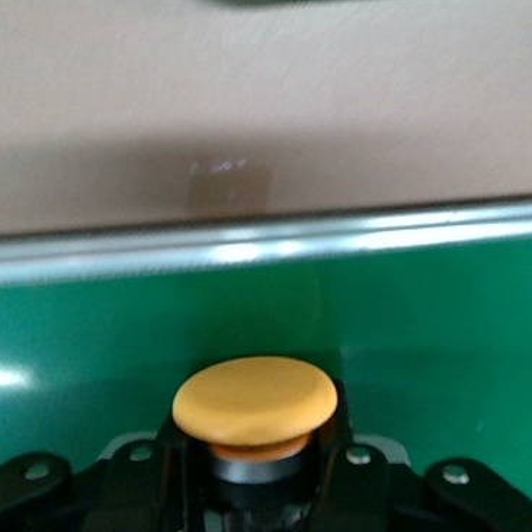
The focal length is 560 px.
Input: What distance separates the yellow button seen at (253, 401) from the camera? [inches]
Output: 5.1
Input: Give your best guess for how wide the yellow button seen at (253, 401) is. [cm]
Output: 3.8
